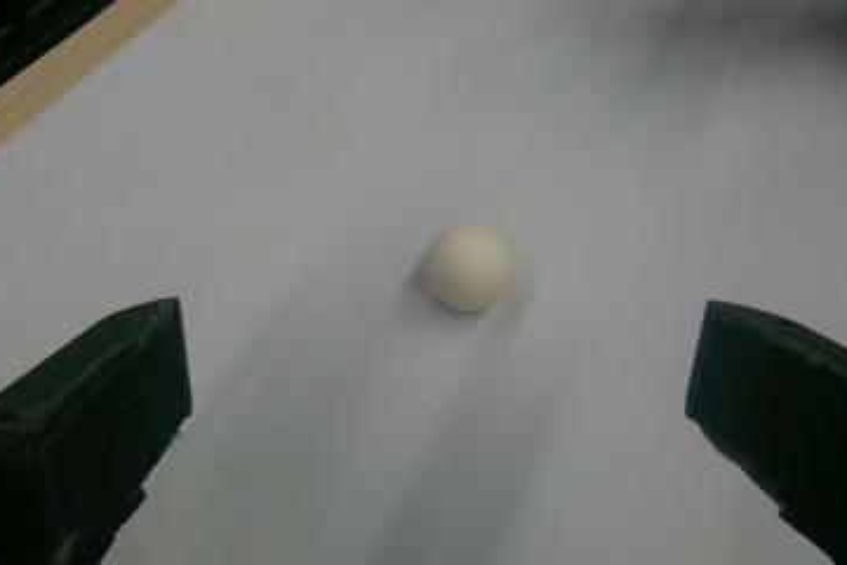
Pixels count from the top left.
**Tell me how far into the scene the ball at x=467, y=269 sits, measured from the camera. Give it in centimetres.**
21.6 centimetres

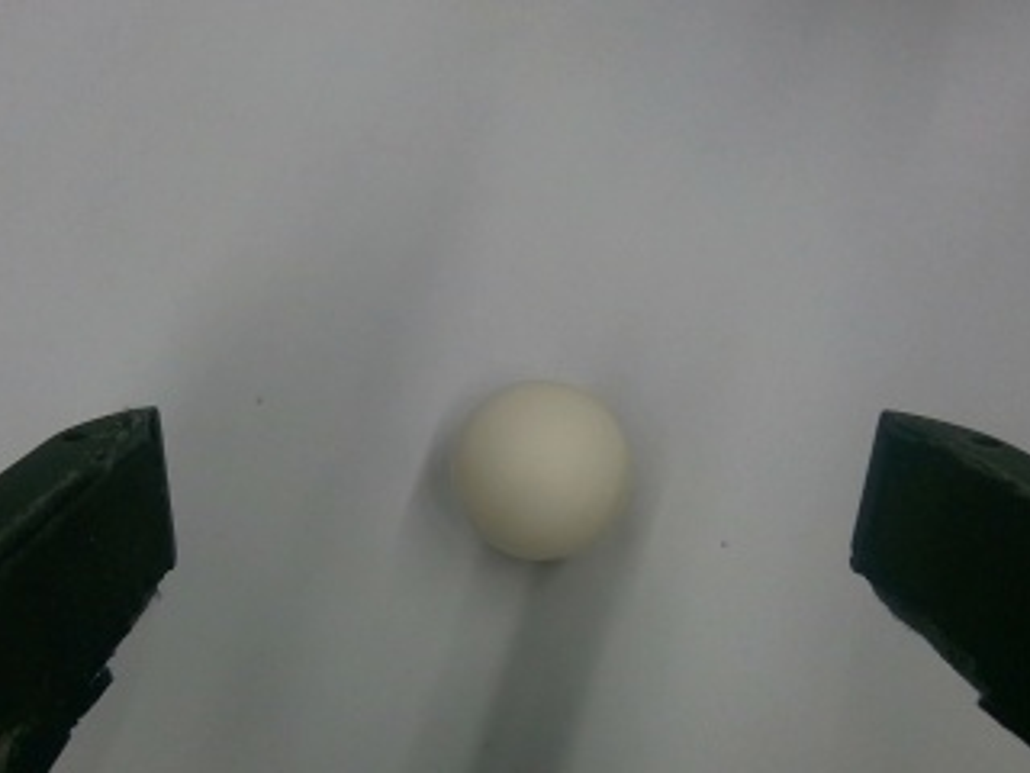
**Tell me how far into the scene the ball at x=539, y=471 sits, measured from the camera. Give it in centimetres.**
14.6 centimetres

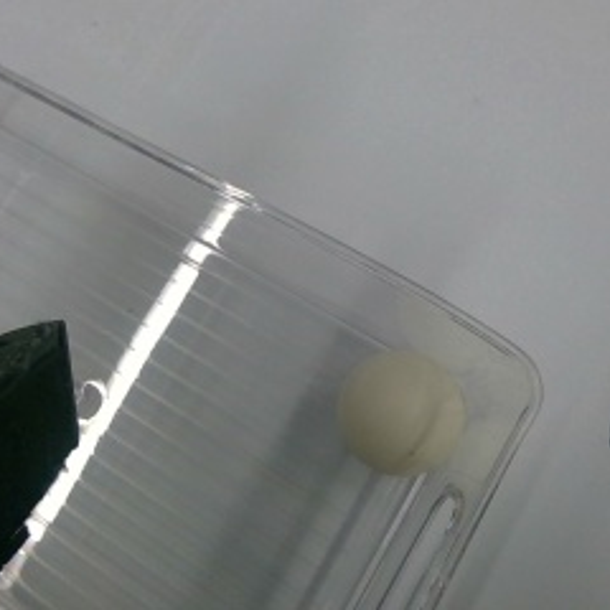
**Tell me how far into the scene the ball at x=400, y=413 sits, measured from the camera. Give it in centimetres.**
16.5 centimetres

